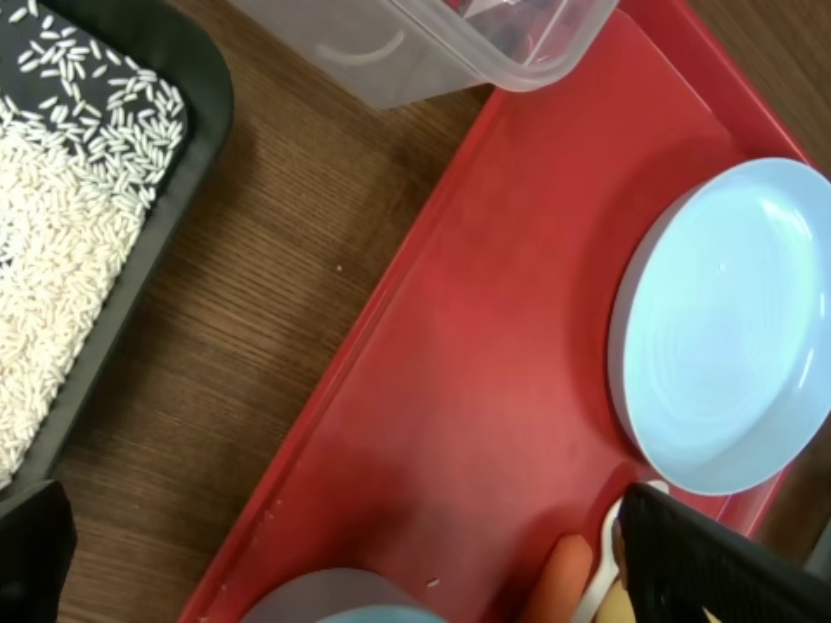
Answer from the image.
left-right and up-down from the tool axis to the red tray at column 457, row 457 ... 0.05 m right, then 0.11 m down
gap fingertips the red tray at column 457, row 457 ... 0.19 m
